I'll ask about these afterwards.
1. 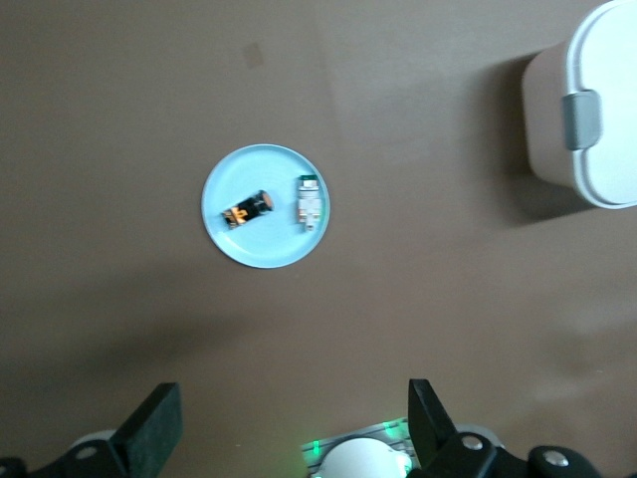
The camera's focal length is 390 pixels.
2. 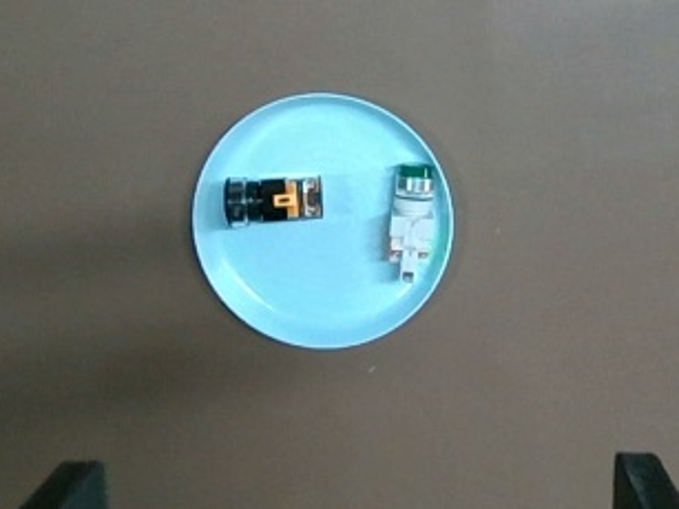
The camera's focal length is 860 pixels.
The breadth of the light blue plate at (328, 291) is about eighteen centimetres.
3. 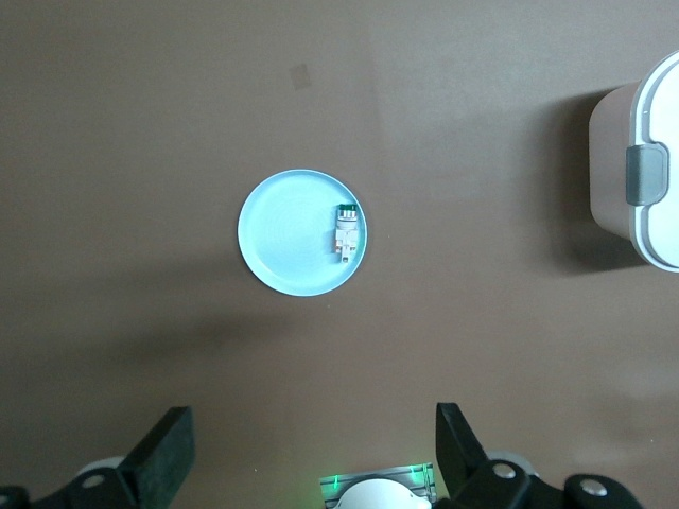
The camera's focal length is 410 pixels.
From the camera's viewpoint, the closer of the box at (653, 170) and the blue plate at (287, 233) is the box.
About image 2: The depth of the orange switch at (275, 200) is sixty centimetres.
